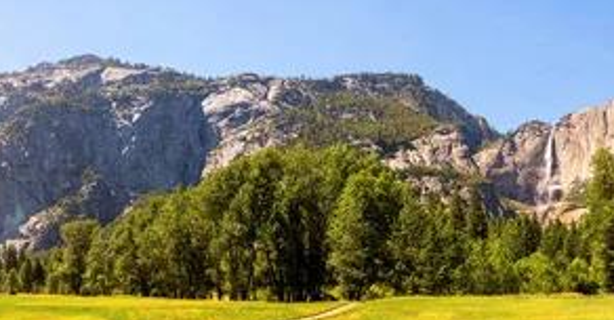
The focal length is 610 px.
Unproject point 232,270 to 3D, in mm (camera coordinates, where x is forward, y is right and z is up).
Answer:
(76215, -9564, -14113)

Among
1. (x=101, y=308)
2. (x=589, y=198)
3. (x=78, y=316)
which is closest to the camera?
(x=78, y=316)

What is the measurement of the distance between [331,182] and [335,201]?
2.70m

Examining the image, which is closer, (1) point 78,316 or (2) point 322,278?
(1) point 78,316

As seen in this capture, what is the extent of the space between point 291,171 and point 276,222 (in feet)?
26.4

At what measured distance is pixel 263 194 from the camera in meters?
74.1

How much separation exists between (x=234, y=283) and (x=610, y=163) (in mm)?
49857

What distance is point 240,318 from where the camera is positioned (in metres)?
37.1

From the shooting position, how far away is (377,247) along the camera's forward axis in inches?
2768

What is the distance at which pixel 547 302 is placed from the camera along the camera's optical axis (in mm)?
54259

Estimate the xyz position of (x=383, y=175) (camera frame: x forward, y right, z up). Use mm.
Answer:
(79107, 9773, -2186)

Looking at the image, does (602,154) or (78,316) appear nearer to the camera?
(78,316)

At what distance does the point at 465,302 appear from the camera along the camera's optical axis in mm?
52800

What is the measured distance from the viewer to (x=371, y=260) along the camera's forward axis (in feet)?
230

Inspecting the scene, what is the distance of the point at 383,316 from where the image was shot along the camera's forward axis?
129 ft

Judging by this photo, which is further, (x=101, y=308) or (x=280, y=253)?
(x=280, y=253)

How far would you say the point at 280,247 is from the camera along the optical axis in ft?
233

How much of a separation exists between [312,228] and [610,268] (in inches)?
1506

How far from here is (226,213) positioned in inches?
2867

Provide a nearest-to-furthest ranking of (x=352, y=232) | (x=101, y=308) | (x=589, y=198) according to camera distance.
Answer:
(x=101, y=308), (x=352, y=232), (x=589, y=198)

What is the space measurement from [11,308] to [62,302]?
11.2 metres

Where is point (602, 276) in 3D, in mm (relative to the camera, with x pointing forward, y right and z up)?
(80112, 37915, -15210)

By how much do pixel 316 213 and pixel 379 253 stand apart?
933 centimetres
